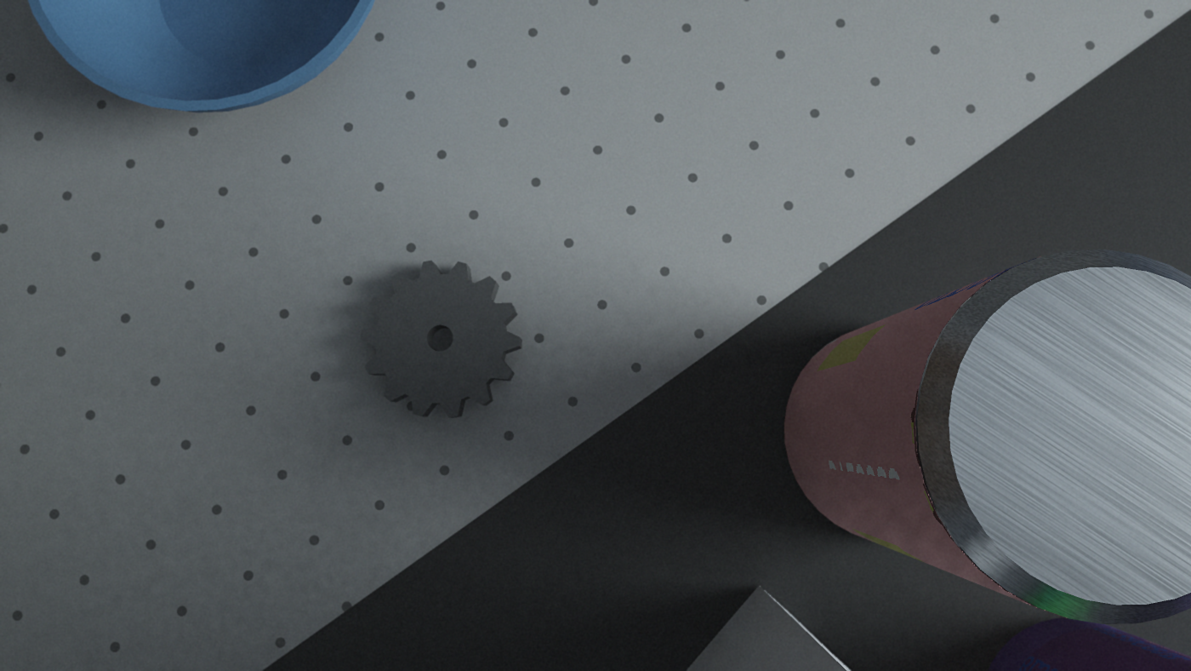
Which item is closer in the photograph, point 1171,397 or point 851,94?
point 1171,397

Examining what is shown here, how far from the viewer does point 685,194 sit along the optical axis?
0.921 ft

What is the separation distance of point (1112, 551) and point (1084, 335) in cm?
3.7

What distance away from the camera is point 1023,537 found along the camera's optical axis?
148mm

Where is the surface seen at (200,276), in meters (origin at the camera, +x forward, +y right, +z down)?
(0.279, -0.126, -0.019)

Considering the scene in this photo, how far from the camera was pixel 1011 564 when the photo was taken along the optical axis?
149 millimetres

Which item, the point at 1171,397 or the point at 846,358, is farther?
the point at 846,358

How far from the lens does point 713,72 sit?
0.935 feet

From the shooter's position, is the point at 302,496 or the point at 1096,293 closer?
the point at 1096,293

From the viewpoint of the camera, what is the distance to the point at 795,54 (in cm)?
28.6

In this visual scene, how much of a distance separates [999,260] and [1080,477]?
5.67 inches

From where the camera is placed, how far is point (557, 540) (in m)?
0.27

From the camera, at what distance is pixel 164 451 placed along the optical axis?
0.27 m

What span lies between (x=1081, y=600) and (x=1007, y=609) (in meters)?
0.13

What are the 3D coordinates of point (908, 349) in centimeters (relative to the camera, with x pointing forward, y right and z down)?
(17.1, 6.1, 0.3)

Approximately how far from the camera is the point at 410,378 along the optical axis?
266mm

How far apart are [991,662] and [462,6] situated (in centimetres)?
26.6
